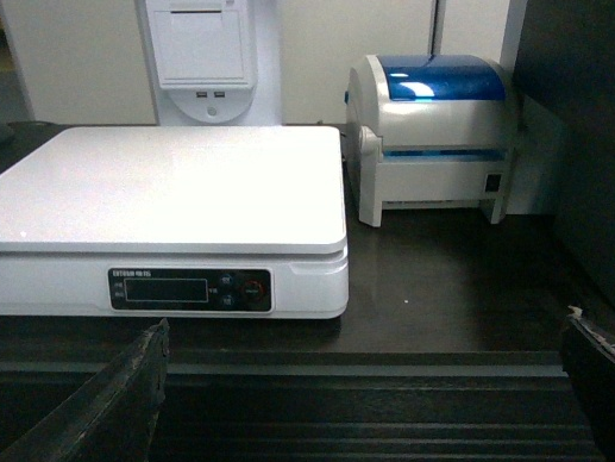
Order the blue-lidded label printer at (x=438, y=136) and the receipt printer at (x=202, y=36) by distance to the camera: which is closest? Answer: the blue-lidded label printer
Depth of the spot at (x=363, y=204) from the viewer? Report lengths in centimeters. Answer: 55.8 cm
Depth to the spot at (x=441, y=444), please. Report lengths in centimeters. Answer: 43.4 cm
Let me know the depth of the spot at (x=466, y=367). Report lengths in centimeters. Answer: 39.5 cm
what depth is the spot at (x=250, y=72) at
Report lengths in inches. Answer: 24.3 in
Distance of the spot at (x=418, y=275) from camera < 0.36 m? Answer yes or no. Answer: no
